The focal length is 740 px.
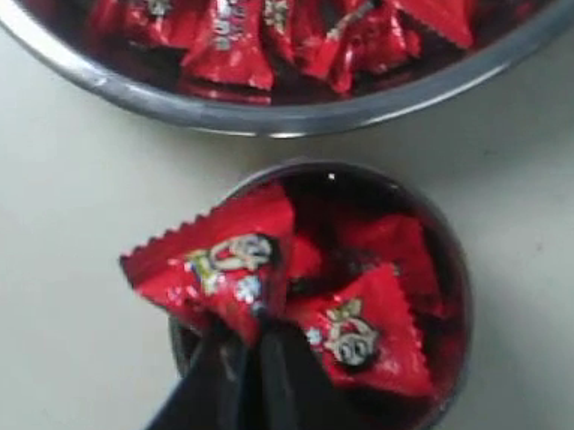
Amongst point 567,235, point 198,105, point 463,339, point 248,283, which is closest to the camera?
point 248,283

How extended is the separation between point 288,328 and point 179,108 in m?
0.105

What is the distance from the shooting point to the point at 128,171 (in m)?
0.245

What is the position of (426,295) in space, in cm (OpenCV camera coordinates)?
(3.1, 1.8, 16.7)

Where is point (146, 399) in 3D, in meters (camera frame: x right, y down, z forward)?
(-0.046, 0.060, 0.242)

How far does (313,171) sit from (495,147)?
9.0 cm

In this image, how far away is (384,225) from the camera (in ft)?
0.558

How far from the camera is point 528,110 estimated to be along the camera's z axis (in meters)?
0.233

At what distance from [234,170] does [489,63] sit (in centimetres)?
8.8

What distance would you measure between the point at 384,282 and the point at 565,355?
0.100 meters

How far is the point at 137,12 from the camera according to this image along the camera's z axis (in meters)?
0.224

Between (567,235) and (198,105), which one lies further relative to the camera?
(567,235)

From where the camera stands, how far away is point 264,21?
0.222 meters

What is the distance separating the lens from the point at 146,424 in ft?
0.793

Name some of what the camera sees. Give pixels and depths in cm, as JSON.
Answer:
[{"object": "bowl", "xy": [278, 117], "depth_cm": 20.0}]

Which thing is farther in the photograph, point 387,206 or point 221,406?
point 387,206

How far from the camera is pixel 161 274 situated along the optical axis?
0.112 meters

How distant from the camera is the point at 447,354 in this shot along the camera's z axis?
0.162 meters
